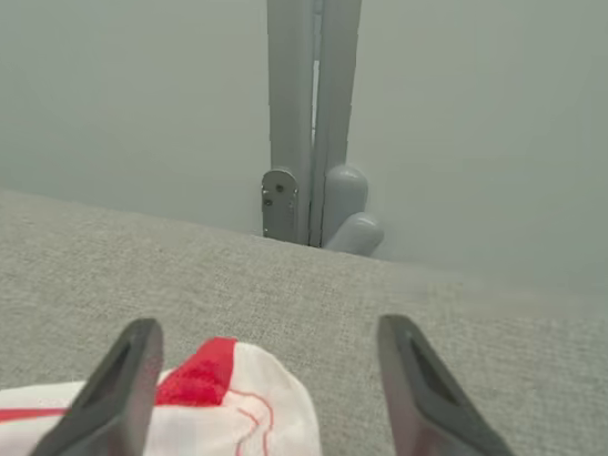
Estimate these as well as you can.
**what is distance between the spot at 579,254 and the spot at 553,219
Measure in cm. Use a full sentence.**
The 3D distance between the spot at 579,254 and the spot at 553,219 comes to 4.2 centimeters.

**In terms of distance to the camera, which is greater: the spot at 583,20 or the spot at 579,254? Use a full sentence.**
Depth comparison of the spot at 583,20 and the spot at 579,254: the farther is the spot at 579,254.

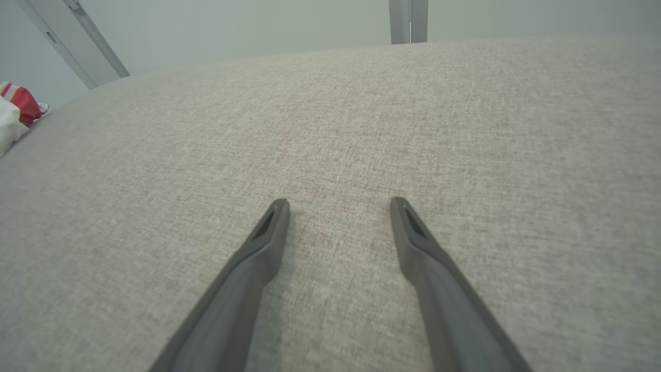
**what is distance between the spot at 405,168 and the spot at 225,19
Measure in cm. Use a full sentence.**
The 3D distance between the spot at 405,168 and the spot at 225,19 comes to 72.2 centimeters.

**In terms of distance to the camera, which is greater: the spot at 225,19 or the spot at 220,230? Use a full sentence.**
Depth comparison of the spot at 225,19 and the spot at 220,230: the farther is the spot at 225,19.

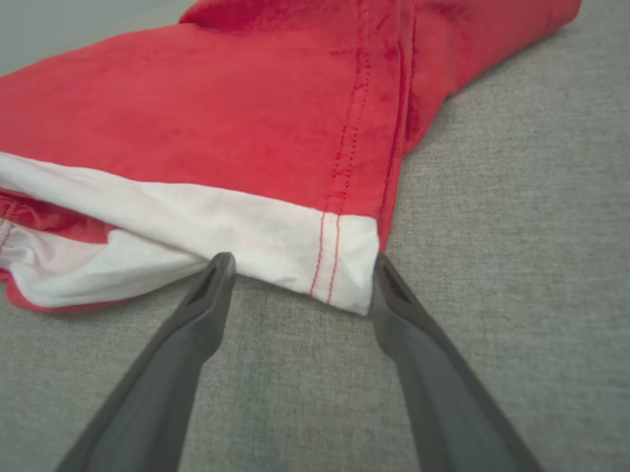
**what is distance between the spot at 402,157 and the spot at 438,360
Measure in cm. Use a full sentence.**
The 3D distance between the spot at 402,157 and the spot at 438,360 comes to 8.0 centimeters.

